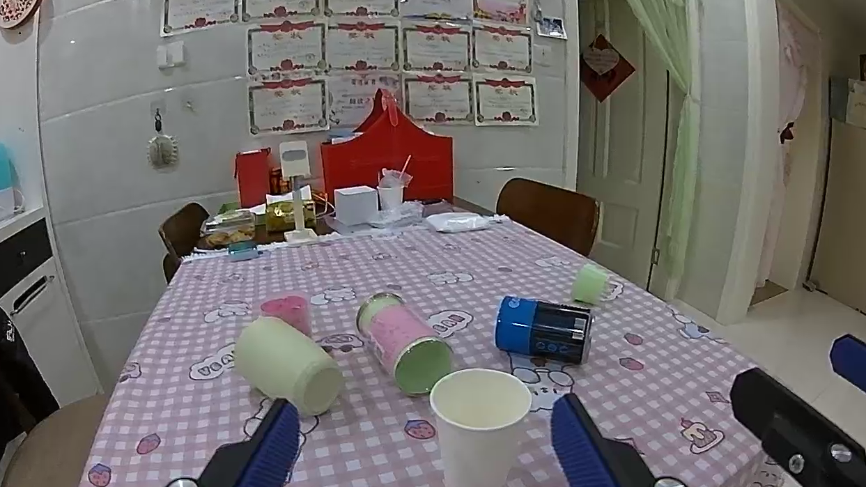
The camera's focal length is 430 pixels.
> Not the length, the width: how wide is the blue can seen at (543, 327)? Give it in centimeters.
Probably around 6.6 centimeters.
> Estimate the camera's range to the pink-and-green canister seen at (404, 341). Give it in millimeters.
The depth is 423 millimeters.
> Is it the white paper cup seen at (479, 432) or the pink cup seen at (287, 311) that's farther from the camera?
The pink cup is the more distant one.
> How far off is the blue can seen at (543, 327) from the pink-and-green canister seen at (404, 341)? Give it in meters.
That's roughly 0.162 meters.
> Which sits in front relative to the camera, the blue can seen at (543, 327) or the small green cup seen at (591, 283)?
Going with the blue can.
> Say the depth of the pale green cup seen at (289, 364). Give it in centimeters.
38.5 centimeters from the camera.
